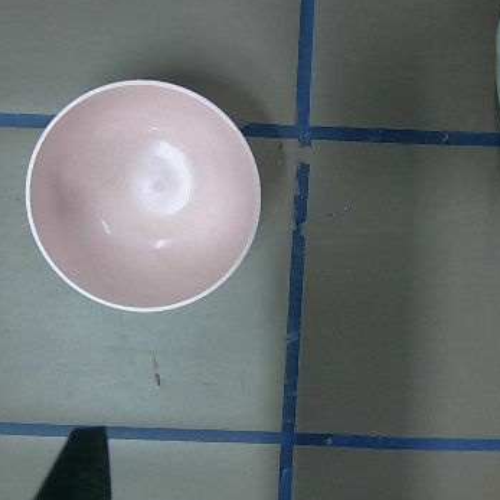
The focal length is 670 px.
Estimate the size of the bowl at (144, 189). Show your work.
Actual size ≈ 15.1 cm
Opposite edges: (26, 195), (260, 195)
Size in the image = 260 - 26 = 234 px
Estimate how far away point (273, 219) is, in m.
0.496
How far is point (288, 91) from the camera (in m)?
0.483
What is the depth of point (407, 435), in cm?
52.0
